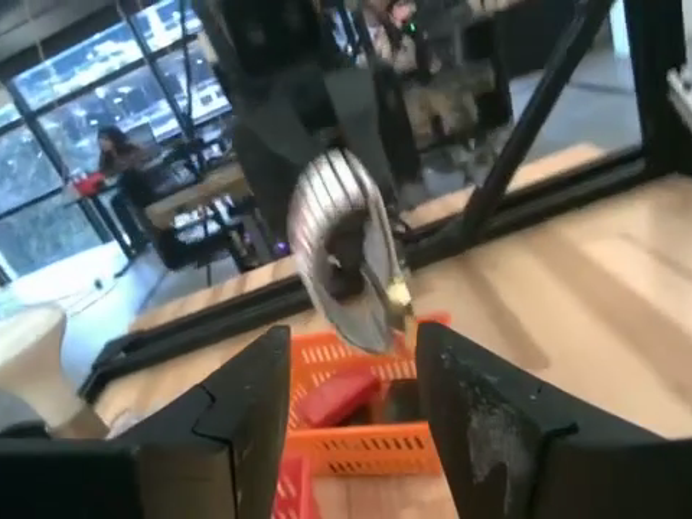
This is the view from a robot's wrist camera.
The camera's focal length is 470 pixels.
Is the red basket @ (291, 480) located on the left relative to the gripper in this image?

yes

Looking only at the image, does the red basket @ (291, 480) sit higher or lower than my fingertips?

In the image, the red basket @ (291, 480) appears lower than the fingertips.

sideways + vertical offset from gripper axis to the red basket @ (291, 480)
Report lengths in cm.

The alignment correction needed for the red basket @ (291, 480) in the gripper frame is 2.6 cm to the left and 17.0 cm down.

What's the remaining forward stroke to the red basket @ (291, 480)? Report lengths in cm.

Depth-wise, along the approach, the red basket @ (291, 480) lies in front of the fingers by 13.0 cm.

